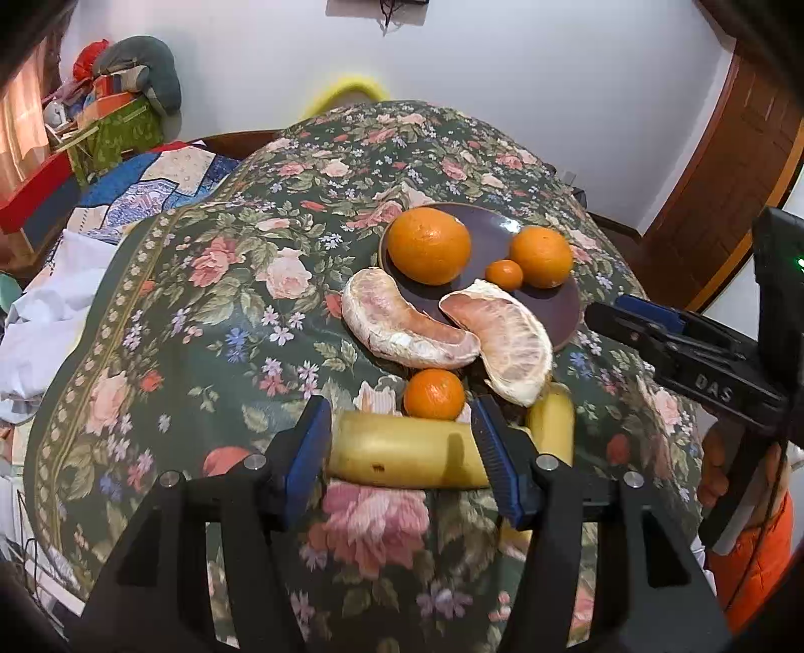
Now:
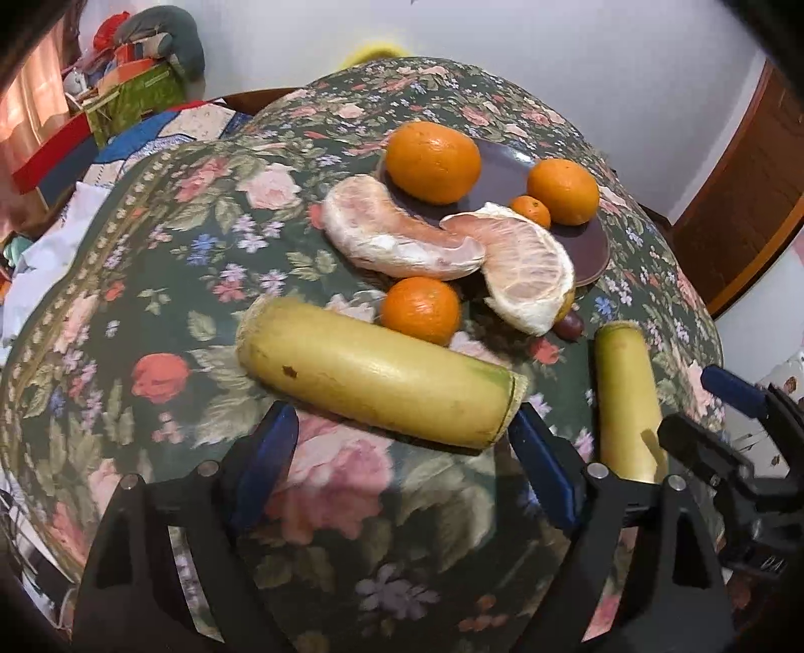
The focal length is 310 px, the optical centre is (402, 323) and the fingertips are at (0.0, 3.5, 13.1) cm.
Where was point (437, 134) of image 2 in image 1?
[435, 224]
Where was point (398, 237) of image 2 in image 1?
[412, 335]
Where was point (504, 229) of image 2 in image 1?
[494, 312]
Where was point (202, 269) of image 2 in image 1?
[243, 366]
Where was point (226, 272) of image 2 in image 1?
[265, 367]
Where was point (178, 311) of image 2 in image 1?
[231, 408]
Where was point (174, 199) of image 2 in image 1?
[189, 281]
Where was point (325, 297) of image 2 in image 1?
[356, 385]
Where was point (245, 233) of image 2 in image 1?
[273, 326]
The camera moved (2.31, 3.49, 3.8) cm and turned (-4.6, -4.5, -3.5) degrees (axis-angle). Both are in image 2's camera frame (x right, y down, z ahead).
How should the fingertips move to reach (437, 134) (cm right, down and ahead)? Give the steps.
Match in image 1: (435, 224)
Lens distortion: too large to triangulate
Depth by eye: about 17.2 cm
Right of the camera: about 2.2 cm
Down from the camera: about -12.2 cm
Offset = (right, down, depth) - fingertips = (2.2, -12.2, 17.2) - (0.0, 3.5, 13.1) = (2.2, -15.7, 4.1) cm
Between the fingers? no
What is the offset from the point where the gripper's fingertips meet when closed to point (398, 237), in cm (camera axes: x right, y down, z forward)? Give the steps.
Match in image 1: (412, 335)
Lens distortion: small
Without the rotation = (412, 335) rotated by (4.6, 4.5, 3.5) degrees = (436, 311)
Disparity in y = 311 - 237 = 74 px
Pixels from centre = 311 - 323 = -12 px
Depth = (focal length * move down - pixels from centre * move ahead) / disparity = (310 * 3.49 - (-12) * 3.8) / 74 = (1081.9 - (-45.6)) / 74 = 1127.5 / 74 = 15.2 cm
Right of the camera: about -0.2 cm
Down from the camera: about -4.4 cm
Offset = (right, down, depth) - fingertips = (-0.2, -4.4, 15.2) - (0.0, 3.5, 13.1) = (-0.2, -7.9, 2.1) cm
Between the fingers? no
